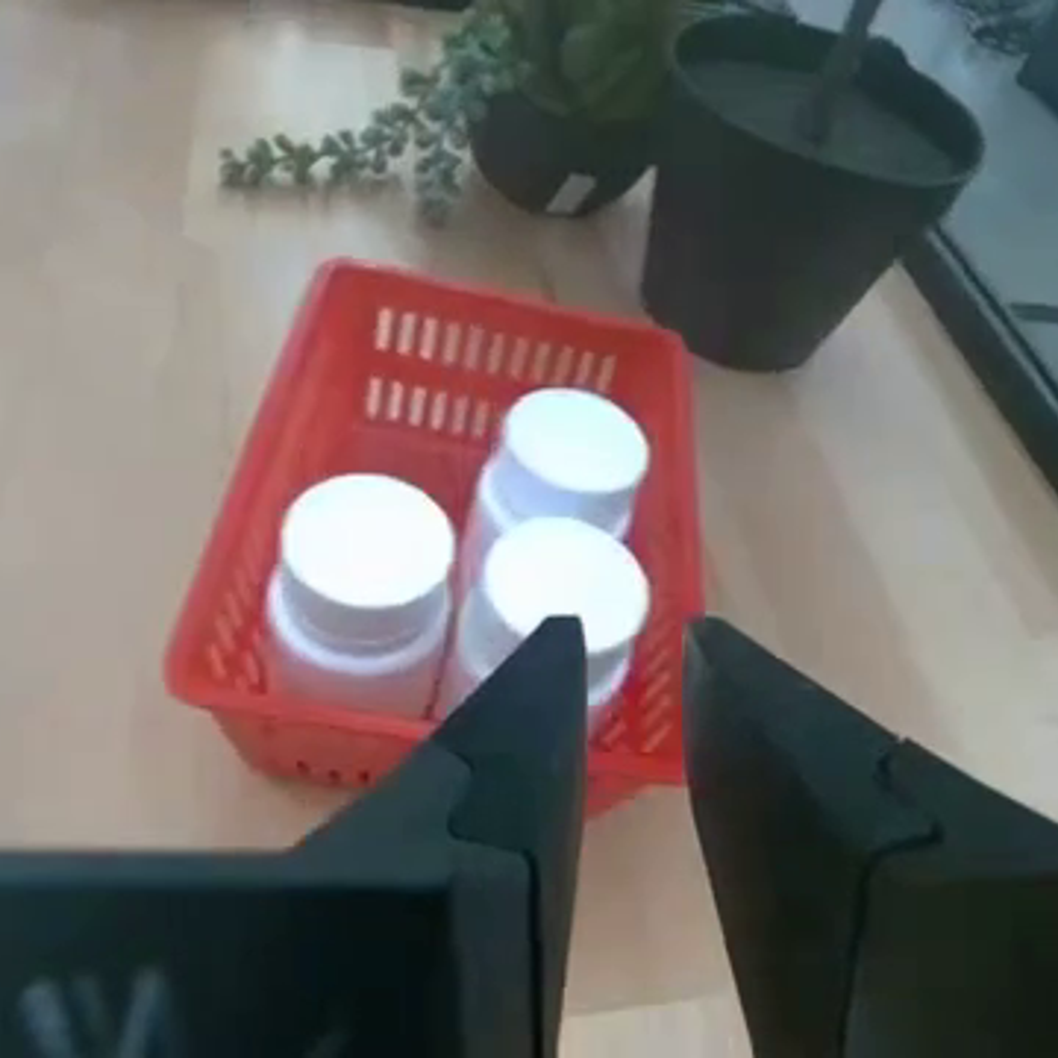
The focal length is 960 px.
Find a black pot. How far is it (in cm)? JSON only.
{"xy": [806, 180], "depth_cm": 31.1}
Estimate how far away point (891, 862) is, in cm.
6.0
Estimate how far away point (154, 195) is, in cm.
37.9
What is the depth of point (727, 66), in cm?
36.6
